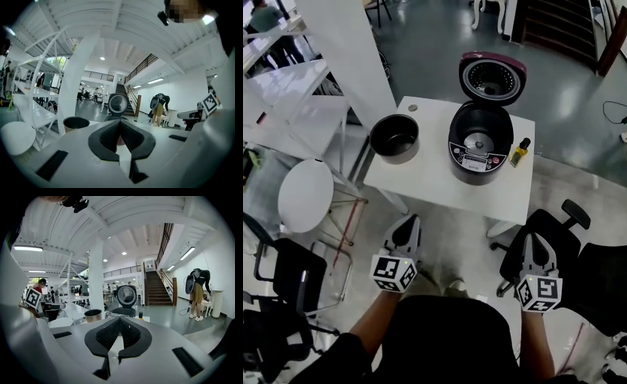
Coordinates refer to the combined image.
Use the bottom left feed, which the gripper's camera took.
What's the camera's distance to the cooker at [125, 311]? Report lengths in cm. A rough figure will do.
The camera is 62 cm from the cooker at [125, 311].
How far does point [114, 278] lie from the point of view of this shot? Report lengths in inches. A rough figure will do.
271 in from the camera.
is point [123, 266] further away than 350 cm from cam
Yep
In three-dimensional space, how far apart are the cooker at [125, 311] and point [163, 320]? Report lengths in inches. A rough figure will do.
Looks like 62 in.
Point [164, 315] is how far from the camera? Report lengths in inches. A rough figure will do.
Point [164, 315] sits about 58 in away.
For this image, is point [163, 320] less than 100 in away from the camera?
Yep
